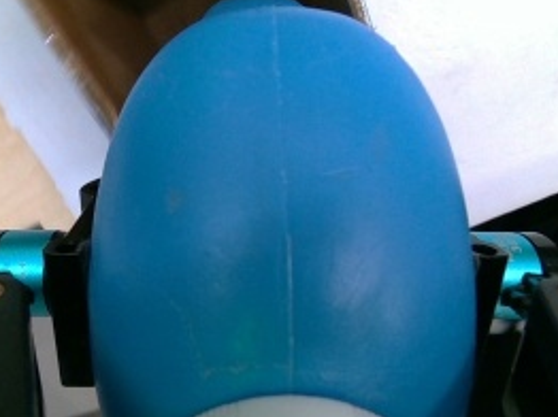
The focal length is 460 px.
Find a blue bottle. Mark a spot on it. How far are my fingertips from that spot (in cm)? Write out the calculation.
Where the fingertips would meet: at (252, 228), depth ≈ 11.4 cm
Blue bottle: at (284, 262), depth ≈ 6.4 cm
Forward = object depth - fingertip depth = 6.4 - 11.4 = -5.0 cm
Right of the fingertips ≈ 0.0 cm
Down from the fingertips ≈ 0.1 cm
Distance = √(forward² + right² + down²) = √((-5.0)² + 0.0² + 0.1²) = 5.0 cm
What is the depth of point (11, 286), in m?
0.075
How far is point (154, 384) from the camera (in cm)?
6.4
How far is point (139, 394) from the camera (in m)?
0.065
